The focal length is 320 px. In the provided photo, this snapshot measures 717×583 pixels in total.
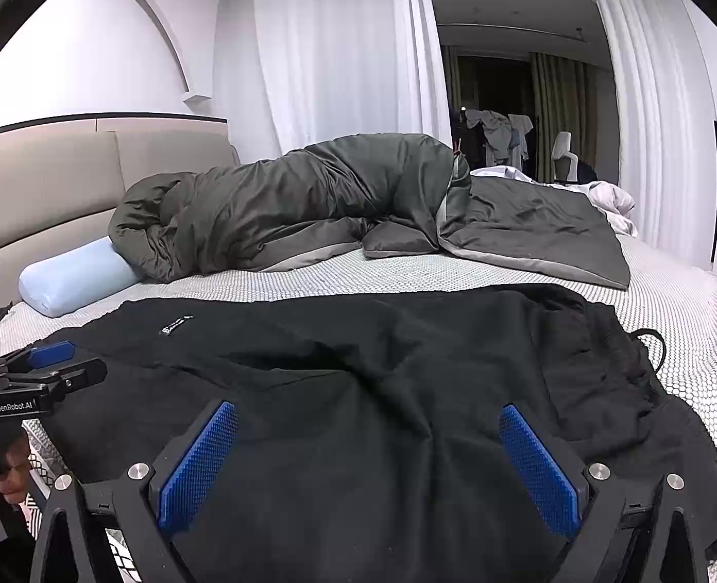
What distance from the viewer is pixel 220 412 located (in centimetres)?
9.8

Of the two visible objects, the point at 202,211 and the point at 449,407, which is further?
the point at 202,211

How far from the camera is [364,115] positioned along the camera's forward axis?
217.8cm

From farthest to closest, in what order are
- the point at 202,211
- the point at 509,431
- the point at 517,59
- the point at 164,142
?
the point at 517,59, the point at 164,142, the point at 202,211, the point at 509,431

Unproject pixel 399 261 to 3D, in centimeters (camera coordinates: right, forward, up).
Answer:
(10.3, 79.9, 7.7)

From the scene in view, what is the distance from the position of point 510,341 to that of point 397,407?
137mm

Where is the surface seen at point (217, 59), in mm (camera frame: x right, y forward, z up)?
(-1350, 2251, 2254)

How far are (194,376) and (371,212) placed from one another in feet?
2.542

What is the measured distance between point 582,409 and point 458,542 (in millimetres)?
152

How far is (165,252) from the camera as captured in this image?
2.777ft

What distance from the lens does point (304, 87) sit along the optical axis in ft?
7.216

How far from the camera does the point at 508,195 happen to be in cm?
96.2

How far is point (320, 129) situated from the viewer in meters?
2.310

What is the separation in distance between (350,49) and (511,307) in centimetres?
256.2

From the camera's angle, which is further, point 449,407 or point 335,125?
point 335,125

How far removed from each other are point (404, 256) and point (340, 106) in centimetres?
195.0

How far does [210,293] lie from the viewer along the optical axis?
698mm

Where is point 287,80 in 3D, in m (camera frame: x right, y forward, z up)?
(-0.588, 2.174, 1.747)

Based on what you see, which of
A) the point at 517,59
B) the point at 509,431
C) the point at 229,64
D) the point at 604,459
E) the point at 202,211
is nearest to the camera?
the point at 509,431

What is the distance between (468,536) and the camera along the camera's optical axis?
0.120 meters

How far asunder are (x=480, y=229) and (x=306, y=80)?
218.8cm

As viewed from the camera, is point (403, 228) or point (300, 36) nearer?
point (403, 228)

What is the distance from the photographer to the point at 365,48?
77.29 inches
